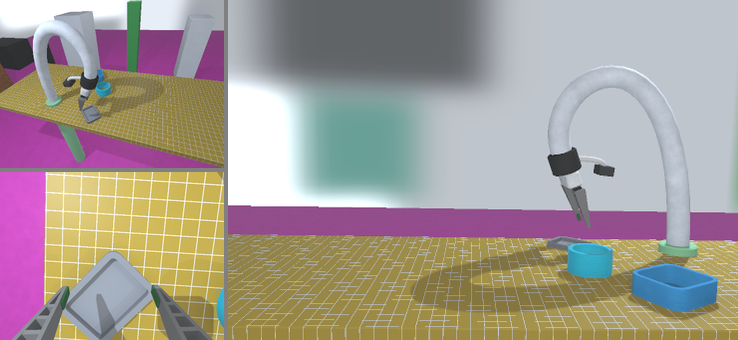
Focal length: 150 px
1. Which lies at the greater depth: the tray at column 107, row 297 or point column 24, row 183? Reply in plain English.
Point column 24, row 183 is the more distant one.
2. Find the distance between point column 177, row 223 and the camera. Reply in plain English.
Point column 177, row 223 sits about 17.9 cm away.
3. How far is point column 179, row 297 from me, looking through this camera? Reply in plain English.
18.9 cm or so.
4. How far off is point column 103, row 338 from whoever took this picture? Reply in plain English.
It's about 18.2 cm away.
